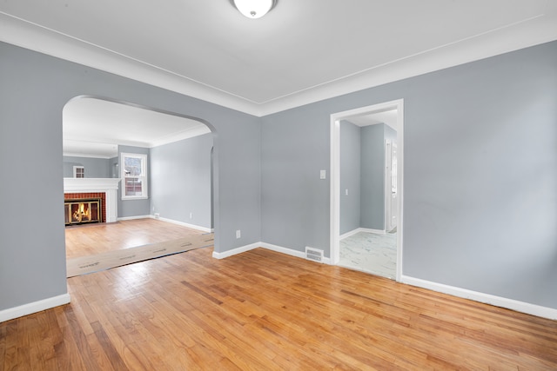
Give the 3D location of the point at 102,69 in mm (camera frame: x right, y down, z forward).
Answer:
(-1975, -1297, 2488)

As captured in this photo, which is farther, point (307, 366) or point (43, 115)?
point (43, 115)

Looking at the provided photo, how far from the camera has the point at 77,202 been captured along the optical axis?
653 centimetres

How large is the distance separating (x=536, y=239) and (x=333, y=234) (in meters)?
2.05

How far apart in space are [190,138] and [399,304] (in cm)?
608

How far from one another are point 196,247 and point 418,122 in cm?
419

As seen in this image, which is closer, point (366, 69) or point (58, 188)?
point (58, 188)

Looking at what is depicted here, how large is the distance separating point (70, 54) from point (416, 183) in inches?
159

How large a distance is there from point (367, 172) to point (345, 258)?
2732mm

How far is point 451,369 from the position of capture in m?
1.48

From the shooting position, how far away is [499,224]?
86.8 inches

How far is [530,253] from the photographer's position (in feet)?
6.82

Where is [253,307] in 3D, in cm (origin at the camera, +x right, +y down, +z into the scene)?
(-25, 123, 225)

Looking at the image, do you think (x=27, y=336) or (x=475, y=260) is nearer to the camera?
(x=27, y=336)

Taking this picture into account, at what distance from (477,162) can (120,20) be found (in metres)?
3.66

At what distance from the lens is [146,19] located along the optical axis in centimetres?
192

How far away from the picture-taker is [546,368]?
58.6 inches

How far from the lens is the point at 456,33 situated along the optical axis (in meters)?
2.12

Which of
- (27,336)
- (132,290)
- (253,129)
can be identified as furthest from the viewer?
(253,129)

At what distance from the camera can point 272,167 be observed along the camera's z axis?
4129mm

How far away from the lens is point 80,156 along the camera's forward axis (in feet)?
33.5

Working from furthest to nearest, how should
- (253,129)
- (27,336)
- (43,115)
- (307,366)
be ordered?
(253,129), (43,115), (27,336), (307,366)

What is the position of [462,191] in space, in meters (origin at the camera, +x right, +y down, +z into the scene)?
(1.98, 0.07, 2.39)
